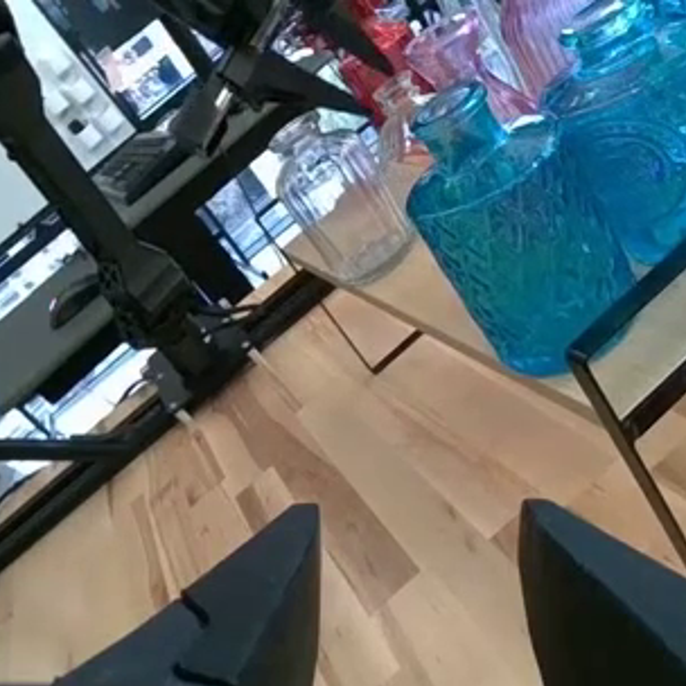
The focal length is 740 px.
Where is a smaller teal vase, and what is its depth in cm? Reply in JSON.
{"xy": [515, 233], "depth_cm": 25.6}
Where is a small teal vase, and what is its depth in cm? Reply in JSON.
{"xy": [641, 104], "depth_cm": 24.6}
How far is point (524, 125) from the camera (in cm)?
26.0
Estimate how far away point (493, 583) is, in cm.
42.7
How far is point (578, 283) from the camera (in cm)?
26.9
